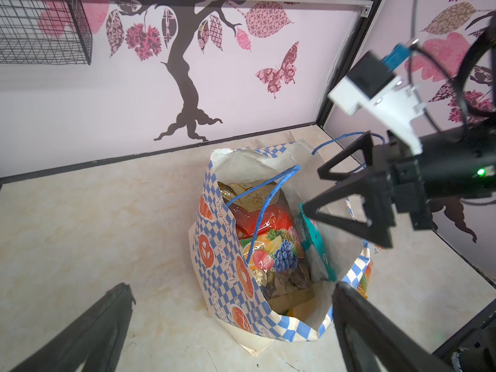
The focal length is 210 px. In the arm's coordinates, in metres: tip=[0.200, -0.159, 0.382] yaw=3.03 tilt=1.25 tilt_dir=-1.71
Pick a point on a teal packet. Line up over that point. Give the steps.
Teal packet: pixel (312, 242)
Where the gripper would land: below the picture
Error right in the picture ≈ 0.176 m
Error up in the picture ≈ 0.162 m
Picture right, in the arm's axes = (cos(yaw), sin(yaw)) = (cos(3.03), sin(3.03)) = (-0.994, 0.111)
Picture up, in the arm's axes = (-sin(yaw), cos(yaw)) = (-0.111, -0.994)
Move = error right × picture right + error up × picture up = 0.176 × (-0.994, 0.111) + 0.162 × (-0.111, -0.994) = (-0.193, -0.141) m
Goal = tip + move = (0.200, -0.159) + (-0.193, -0.141) = (0.007, -0.300) m
Length of the move = √((-0.193)² + (-0.141)²) = 0.239 m
Lined up to begin with (within 0.02 m)? 0.239 ≥ 0.02, so no
